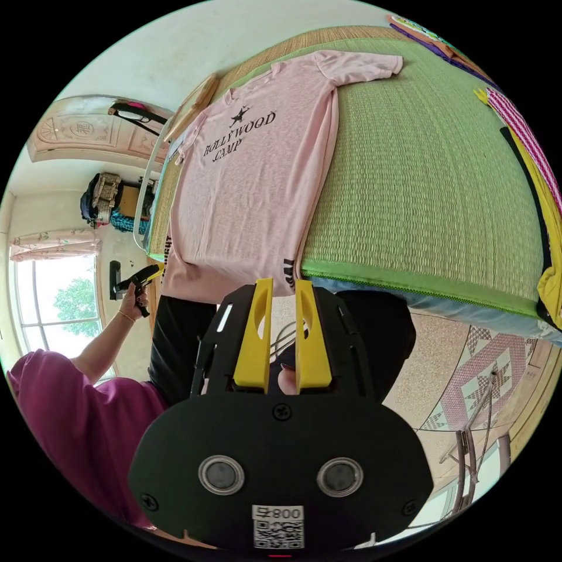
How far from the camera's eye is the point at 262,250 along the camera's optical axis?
0.218 m

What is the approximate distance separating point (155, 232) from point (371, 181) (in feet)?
2.533

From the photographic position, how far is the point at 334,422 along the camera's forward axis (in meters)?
0.040

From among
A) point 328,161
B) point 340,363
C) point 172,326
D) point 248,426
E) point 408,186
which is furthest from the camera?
point 172,326

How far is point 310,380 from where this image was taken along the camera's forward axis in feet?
0.193

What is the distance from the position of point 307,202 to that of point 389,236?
98 mm

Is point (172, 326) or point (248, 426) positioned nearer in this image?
point (248, 426)

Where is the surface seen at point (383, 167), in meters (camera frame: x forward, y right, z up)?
(0.131, 0.110, 0.127)

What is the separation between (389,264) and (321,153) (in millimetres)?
157

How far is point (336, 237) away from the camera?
16.5 centimetres

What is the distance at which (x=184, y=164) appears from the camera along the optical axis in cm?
40.1

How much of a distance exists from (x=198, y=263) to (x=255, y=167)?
223 millimetres

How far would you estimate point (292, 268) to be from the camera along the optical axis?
19.0cm

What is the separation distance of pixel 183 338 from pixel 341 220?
0.384 metres

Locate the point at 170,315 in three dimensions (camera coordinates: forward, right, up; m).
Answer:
(0.335, -0.270, -0.075)

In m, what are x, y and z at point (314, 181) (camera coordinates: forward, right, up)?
(0.170, 0.038, 0.123)

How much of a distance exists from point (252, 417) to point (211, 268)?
1.047ft

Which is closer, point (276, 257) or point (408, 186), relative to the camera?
point (408, 186)

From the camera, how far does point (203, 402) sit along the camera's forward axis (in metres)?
0.044

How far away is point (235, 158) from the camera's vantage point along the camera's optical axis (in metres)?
0.263

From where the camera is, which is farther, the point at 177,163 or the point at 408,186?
the point at 177,163

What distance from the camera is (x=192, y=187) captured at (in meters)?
0.357

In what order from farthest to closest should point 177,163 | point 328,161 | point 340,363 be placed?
point 177,163
point 328,161
point 340,363
